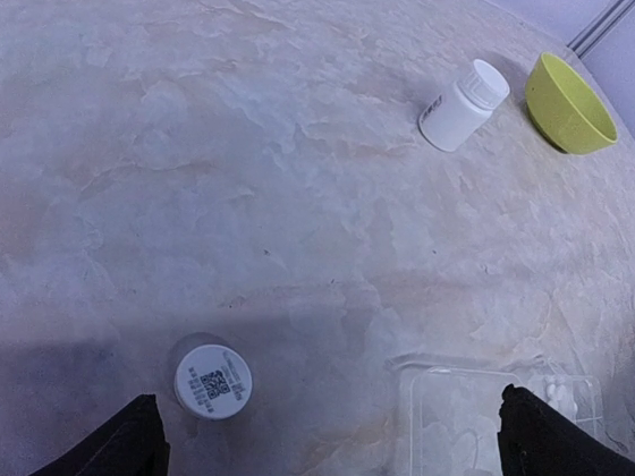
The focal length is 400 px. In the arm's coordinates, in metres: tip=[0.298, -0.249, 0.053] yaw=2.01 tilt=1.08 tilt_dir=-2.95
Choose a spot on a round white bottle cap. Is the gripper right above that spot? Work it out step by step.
Round white bottle cap: at (213, 379)
Where the gripper would land: (277, 427)
Gap right in the image ≈ -0.026 m
Gap up in the image ≈ 0.013 m
Image right, in the arm's axes = (cos(yaw), sin(yaw)) = (cos(2.01), sin(2.01)) = (-0.425, 0.905)
Image up, in the arm's axes = (-sin(yaw), cos(yaw)) = (-0.905, -0.425)
Move = gap right * image right + gap up * image up = -0.026 * (-0.425, 0.905) + 0.013 * (-0.905, -0.425) = (-0.001, -0.029) m
Target = tip + move = (0.298, -0.249) + (-0.001, -0.029) = (0.297, -0.278) m
Length of the move = sqrt((-0.001)^2 + (-0.029)^2) = 0.029 m
Lined up (within 0.02 m)? 0.029 >= 0.02, so no
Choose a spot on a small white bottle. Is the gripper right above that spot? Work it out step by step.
Small white bottle: at (470, 100)
Where the gripper would land: (277, 427)
Gap right in the image ≈ 0.094 m
Gap up in the image ≈ 0.167 m
Image right, in the arm's axes = (cos(yaw), sin(yaw)) = (cos(2.01), sin(2.01)) = (-0.425, 0.905)
Image up, in the arm's axes = (-sin(yaw), cos(yaw)) = (-0.905, -0.425)
Move = gap right * image right + gap up * image up = 0.094 * (-0.425, 0.905) + 0.167 * (-0.905, -0.425) = (-0.191, 0.014) m
Target = tip + move = (0.298, -0.249) + (-0.191, 0.014) = (0.107, -0.235) m
Length of the move = sqrt((-0.191)^2 + 0.014^2) = 0.192 m
Lined up (within 0.02 m)? 0.192 >= 0.02, so no
